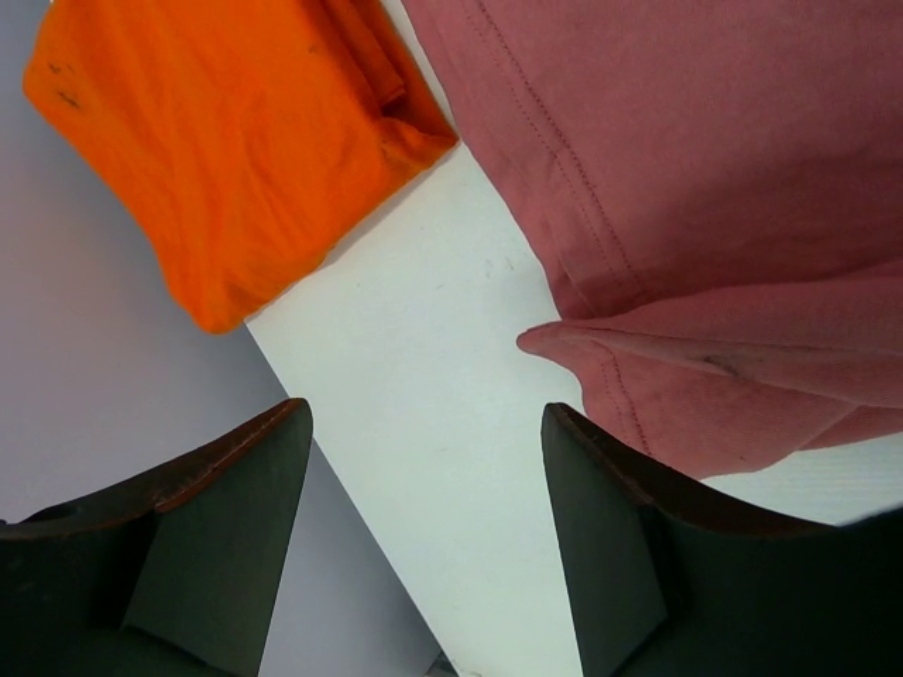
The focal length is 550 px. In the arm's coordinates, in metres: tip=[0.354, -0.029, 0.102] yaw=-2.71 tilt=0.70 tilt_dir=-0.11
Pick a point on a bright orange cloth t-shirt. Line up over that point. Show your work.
Bright orange cloth t-shirt: at (249, 127)
Going straight down, the gripper lands at: (562, 299)
Gap right in the picture ~ -0.160 m
Gap up in the picture ~ 0.047 m
Picture right, in the arm's axes = (cos(yaw), sin(yaw)) = (cos(-2.71), sin(-2.71)) = (-0.908, -0.418)
Picture up, in the arm's axes = (-sin(yaw), cos(yaw)) = (0.418, -0.908)
Move = gap right * picture right + gap up * picture up = -0.160 * (-0.908, -0.418) + 0.047 * (0.418, -0.908) = (0.165, 0.024) m
Goal = tip + move = (0.354, -0.029) + (0.165, 0.024) = (0.519, -0.005) m
Length of the move = sqrt(0.165**2 + 0.024**2) = 0.167 m
Lined up before the move (within 0.02 m)? 0.167 >= 0.02, so no
